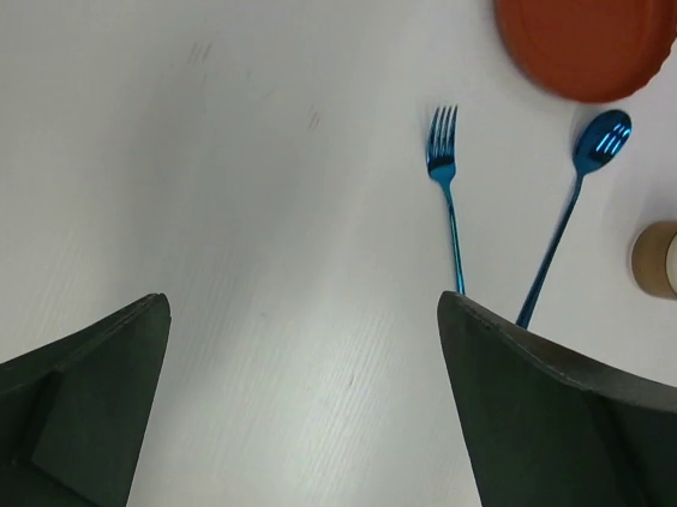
Q: To put the shiny blue fork at <441, 146> on the opposite side of the blue spoon at <603, 138> in the camera's view, should it be moved right or left?
A: right
Q: If a wiper moved leftward across the whole photo, which would it pass later, the shiny blue fork at <441, 146> or the blue spoon at <603, 138>?
A: the shiny blue fork
Q: Scrolling through this picture from its lower end, which of the blue spoon at <603, 138> or the blue handle at <531, 300> do you come across first?
A: the blue handle
Q: Which half of the photo should I crop off to remove the blue handle at <531, 300>, right or left?
A: right
